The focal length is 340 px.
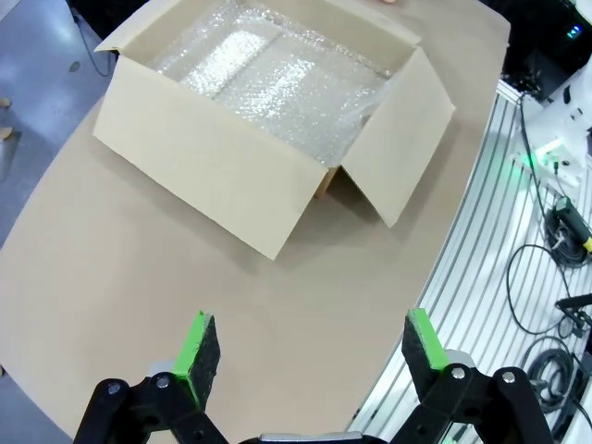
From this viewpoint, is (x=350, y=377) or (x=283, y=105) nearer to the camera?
(x=350, y=377)

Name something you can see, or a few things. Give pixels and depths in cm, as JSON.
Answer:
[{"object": "box", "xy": [203, 175], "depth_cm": 39.9}]

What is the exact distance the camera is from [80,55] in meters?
1.577

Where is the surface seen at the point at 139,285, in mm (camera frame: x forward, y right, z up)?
(412, -209, -78)

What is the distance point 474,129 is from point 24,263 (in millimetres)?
776

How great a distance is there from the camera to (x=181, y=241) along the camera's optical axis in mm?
431

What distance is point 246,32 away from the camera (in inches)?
19.81

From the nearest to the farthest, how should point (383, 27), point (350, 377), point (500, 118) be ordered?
point (350, 377) → point (383, 27) → point (500, 118)

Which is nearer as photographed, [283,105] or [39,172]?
[283,105]

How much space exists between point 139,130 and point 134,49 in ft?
0.463

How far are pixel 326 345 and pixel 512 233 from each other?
0.507 metres

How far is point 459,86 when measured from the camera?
532 millimetres

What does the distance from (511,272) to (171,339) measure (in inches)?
25.82

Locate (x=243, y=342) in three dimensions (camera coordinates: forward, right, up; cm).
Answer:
(40.6, -6.6, -14.7)

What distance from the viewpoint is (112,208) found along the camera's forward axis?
0.433 m

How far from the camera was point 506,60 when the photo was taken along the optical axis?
4.982 ft

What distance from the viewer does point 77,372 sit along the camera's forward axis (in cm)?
37.3

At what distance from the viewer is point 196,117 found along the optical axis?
382 millimetres
